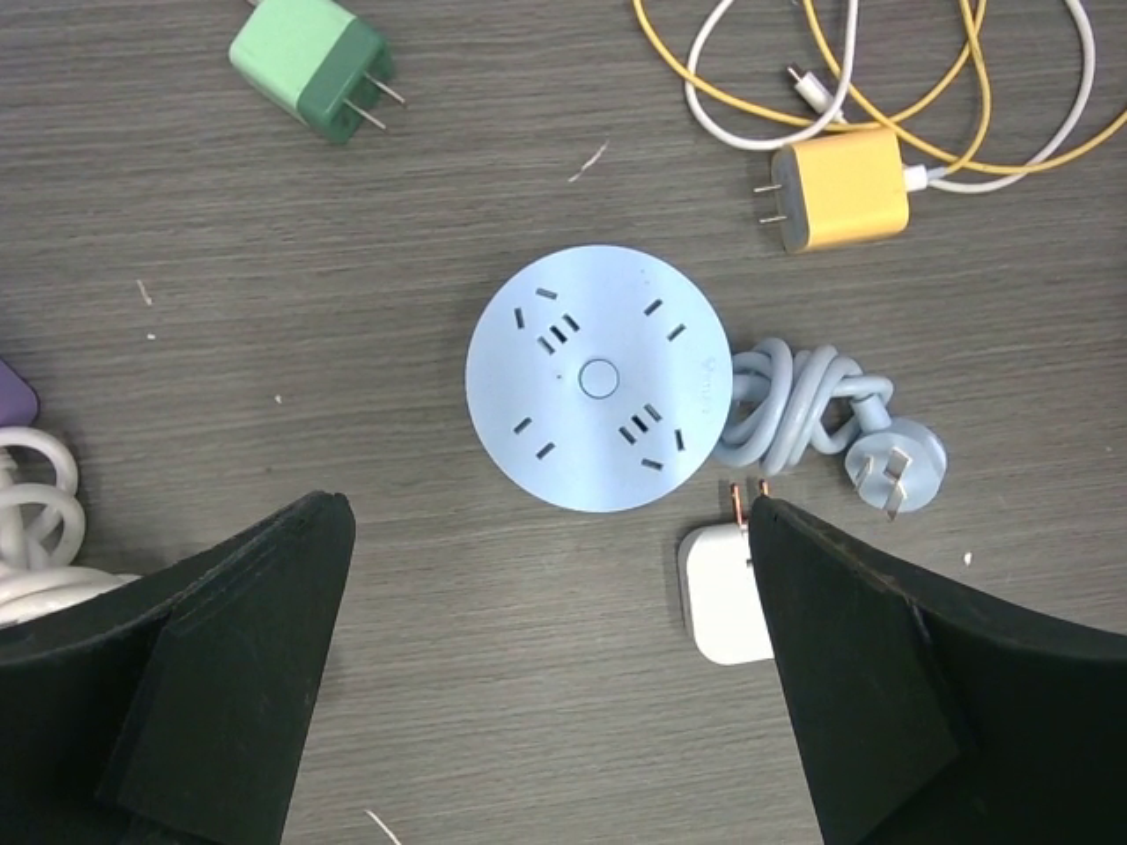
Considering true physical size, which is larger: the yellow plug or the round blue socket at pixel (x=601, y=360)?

The round blue socket

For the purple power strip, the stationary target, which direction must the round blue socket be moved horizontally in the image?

Left

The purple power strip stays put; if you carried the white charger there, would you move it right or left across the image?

Left

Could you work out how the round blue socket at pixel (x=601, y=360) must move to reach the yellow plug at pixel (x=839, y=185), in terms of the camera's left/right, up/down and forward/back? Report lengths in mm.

93 millimeters right, then 69 millimeters up, then 9 millimeters forward

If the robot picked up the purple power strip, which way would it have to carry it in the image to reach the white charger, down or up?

Down

